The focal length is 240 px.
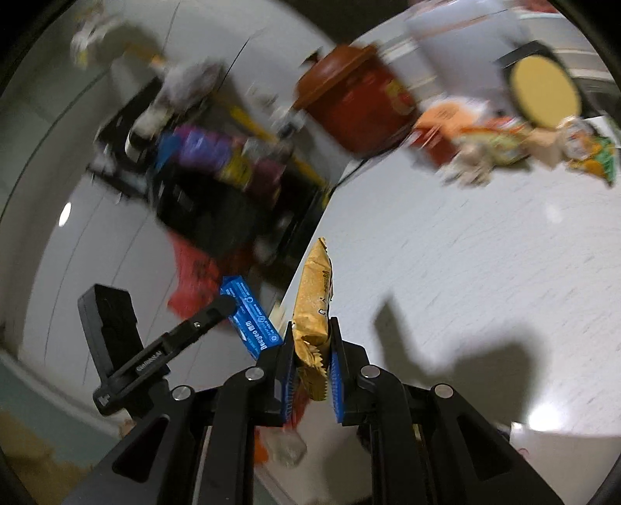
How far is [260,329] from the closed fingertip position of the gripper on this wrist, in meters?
0.087

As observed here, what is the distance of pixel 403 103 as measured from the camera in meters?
0.317

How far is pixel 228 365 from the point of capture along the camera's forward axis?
124.8 centimetres

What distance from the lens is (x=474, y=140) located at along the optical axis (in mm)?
192

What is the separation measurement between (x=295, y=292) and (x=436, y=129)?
33.3 cm

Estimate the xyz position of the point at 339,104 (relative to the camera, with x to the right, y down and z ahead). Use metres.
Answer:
(0.046, -0.277, 0.334)

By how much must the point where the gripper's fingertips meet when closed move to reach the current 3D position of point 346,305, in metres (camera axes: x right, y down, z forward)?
(0.041, 0.012, 0.169)

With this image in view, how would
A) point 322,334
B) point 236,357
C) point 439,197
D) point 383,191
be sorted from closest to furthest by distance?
1. point 322,334
2. point 439,197
3. point 383,191
4. point 236,357

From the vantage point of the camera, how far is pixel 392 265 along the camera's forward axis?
0.275 metres

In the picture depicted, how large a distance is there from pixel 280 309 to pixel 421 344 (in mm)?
250

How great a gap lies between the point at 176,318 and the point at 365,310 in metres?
1.143

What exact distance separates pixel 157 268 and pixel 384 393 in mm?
1264

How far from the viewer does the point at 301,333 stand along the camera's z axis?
0.097 meters

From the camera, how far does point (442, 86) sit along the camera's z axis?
262mm

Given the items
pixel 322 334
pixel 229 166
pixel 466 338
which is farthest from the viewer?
pixel 229 166

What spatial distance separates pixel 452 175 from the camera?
10.11 inches

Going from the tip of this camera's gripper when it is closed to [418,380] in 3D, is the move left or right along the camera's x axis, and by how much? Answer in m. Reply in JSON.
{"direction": "right", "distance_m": 0.093}

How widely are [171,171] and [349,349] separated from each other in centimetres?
60.5

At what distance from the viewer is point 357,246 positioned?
1.118 feet

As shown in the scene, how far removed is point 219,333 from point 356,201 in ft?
3.714

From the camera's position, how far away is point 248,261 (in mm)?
1068

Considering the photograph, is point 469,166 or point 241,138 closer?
point 469,166

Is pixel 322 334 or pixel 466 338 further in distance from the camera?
pixel 466 338

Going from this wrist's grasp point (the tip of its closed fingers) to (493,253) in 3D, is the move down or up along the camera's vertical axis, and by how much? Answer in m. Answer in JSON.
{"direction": "up", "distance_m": 0.051}

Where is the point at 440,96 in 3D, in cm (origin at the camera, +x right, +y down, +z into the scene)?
(21.1, -28.2, 27.4)

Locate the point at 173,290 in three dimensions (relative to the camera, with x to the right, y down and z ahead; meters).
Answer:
(-0.721, 0.116, 1.077)
